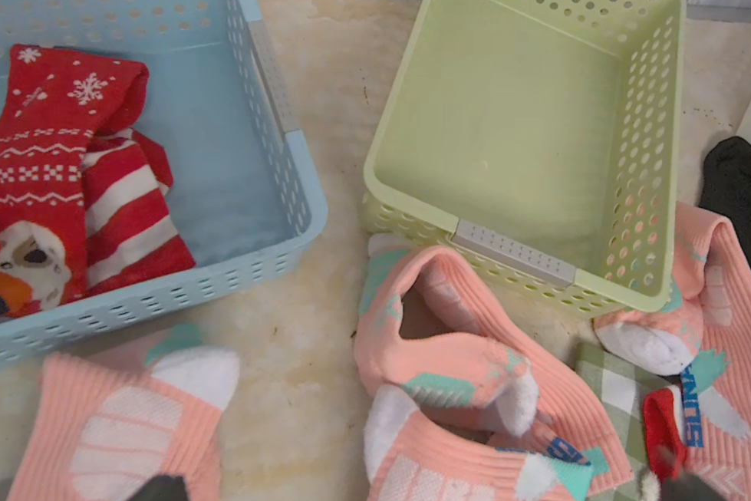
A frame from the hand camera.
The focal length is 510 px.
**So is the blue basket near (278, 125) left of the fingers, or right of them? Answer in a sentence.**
Aligning the TCP with the blue basket near (278, 125) requires a shift to the left.

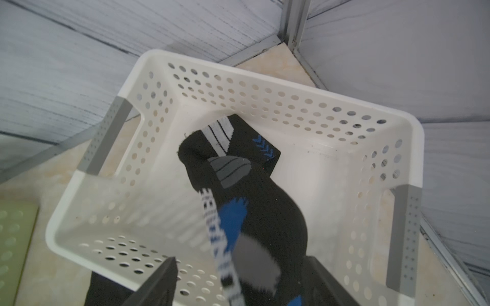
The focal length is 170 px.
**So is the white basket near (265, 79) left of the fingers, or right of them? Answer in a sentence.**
Aligning the TCP with the white basket near (265, 79) requires a shift to the right.

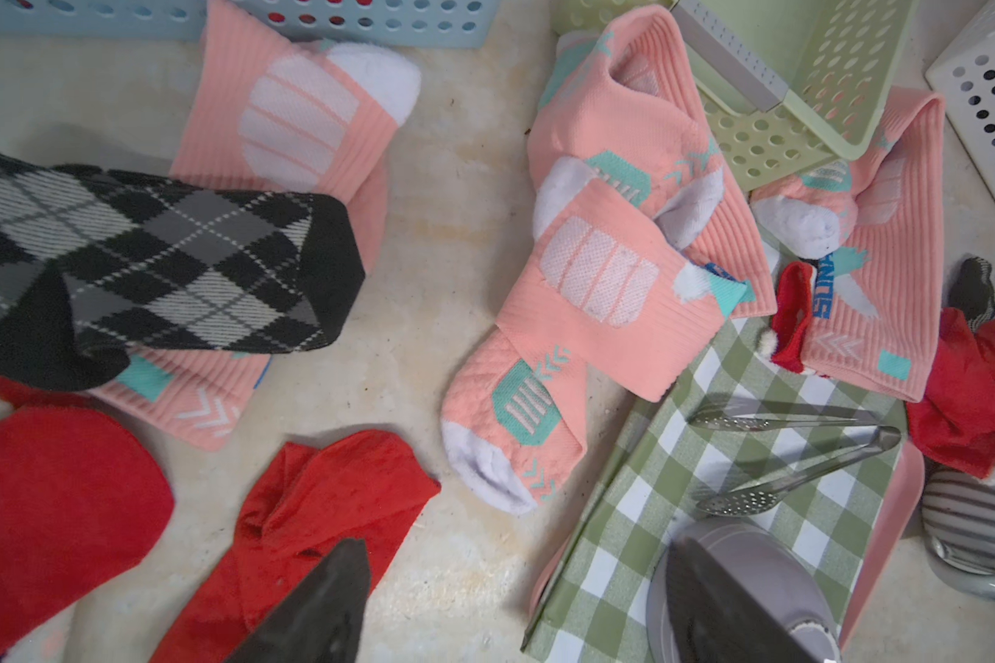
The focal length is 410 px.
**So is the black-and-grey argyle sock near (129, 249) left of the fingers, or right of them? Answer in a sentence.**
Aligning the TCP with the black-and-grey argyle sock near (129, 249) requires a shift to the left.

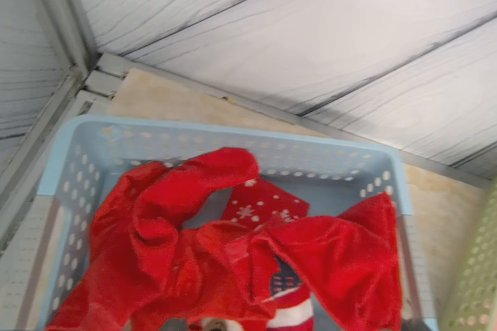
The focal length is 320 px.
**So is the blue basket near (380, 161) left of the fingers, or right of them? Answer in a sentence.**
Aligning the TCP with the blue basket near (380, 161) requires a shift to the right.

